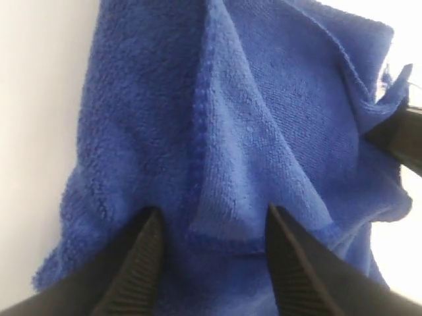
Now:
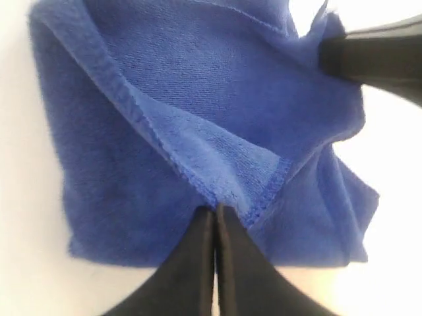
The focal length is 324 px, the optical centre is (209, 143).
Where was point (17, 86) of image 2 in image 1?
[71, 30]
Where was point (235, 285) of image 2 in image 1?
on the gripper
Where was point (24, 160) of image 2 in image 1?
[45, 128]
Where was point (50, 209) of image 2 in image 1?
[53, 200]
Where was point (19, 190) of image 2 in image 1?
[23, 164]
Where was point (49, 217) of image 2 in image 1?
[47, 211]
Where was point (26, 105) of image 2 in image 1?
[73, 59]
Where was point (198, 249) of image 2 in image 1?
on the gripper
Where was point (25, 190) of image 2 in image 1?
[31, 167]
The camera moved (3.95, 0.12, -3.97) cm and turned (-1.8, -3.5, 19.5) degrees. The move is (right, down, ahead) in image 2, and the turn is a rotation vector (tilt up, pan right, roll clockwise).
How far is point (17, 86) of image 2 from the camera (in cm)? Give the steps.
Match in image 1: (71, 30)
Lens distortion: small
Without the rotation = (71, 30) rotated by (1.8, 3.5, -19.5) degrees = (62, 70)
Parallax in x = 62 - 17 = 45 px
Pixels from centre = 62 - 209 = -147 px
Depth = (focal length * move right - pixels from centre * move ahead) / parallax = (324 * 3.95 - (-147) * (-3.97)) / 45 = (1279.8 - 583.59) / 45 = 696.21 / 45 = 15.5 cm
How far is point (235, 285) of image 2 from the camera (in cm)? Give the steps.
Match in image 1: it moves with the camera, so can't triangulate
Depth ≈ 6.9 cm
